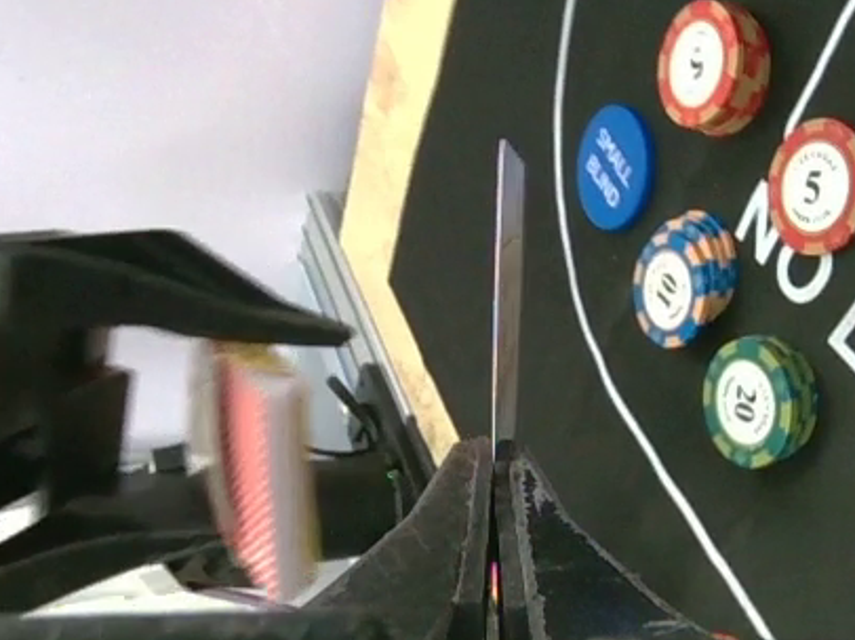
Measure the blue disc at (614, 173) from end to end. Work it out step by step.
Actual span ≈ 4.9 cm
Edge pixels: (614, 104), (614, 230)
Span in the image = 230 - 104 = 126 px
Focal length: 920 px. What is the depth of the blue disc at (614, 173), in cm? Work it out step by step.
Distance from the camera = focal length * actual span / span in the image = 920 * 4.9 / 126 = 35.8 cm
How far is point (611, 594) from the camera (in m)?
0.08
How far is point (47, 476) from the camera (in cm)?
29.0
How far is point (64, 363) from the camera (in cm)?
28.0
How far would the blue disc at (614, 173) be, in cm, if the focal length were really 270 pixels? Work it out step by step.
Distance from the camera = focal length * actual span / span in the image = 270 * 4.9 / 126 = 10.5 cm
